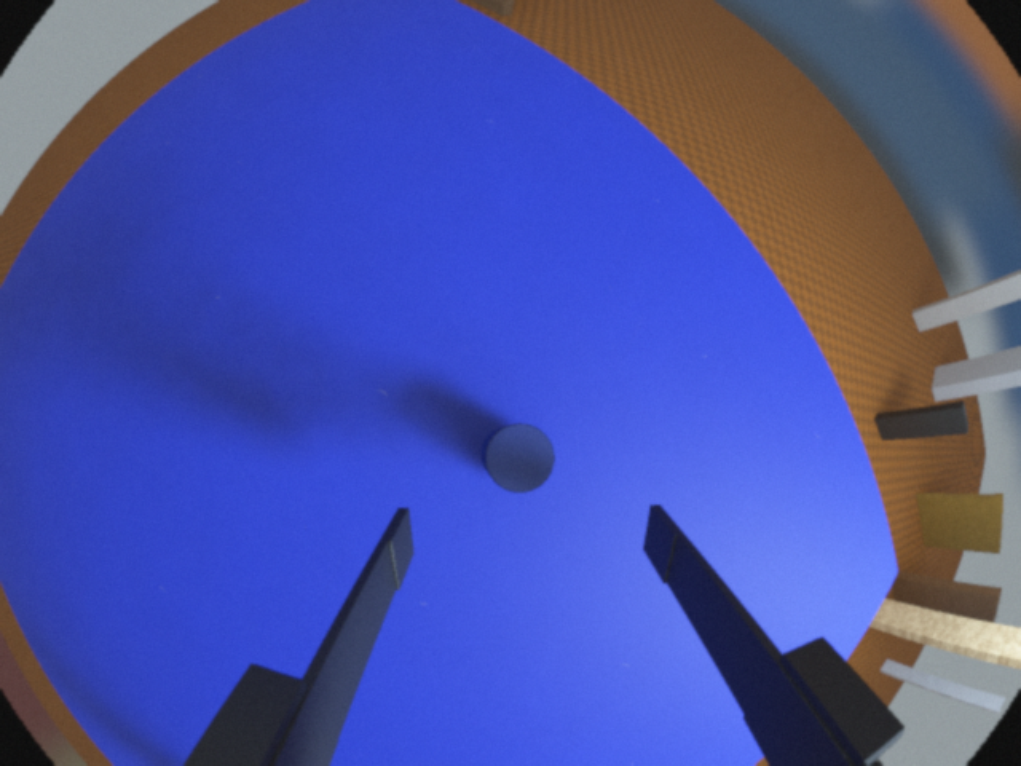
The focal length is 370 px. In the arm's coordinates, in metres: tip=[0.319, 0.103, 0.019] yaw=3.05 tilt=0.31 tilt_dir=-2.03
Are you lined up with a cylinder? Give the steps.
Cylinder: pixel (517, 457)
Going straight down, the gripper lands at: (510, 505)
Offset right in the picture ~ -0.003 m
Offset up in the picture ~ 0.030 m
Picture right, in the arm's axes = (cos(yaw), sin(yaw)) = (cos(3.05), sin(3.05)) = (-0.996, 0.091)
Picture up, in the arm's axes = (-sin(yaw), cos(yaw)) = (-0.091, -0.996)
Move = offset right * picture right + offset up * picture up = -0.003 * (-0.996, 0.091) + 0.030 * (-0.091, -0.996) = (0.000, -0.030) m
Goal = tip + move = (0.319, 0.103) + (0.000, -0.030) = (0.319, 0.073) m
Length of the move = sqrt(0.000**2 + (-0.030)**2) = 0.030 m
Lined up (within 0.02 m)? 0.030 >= 0.02, so no
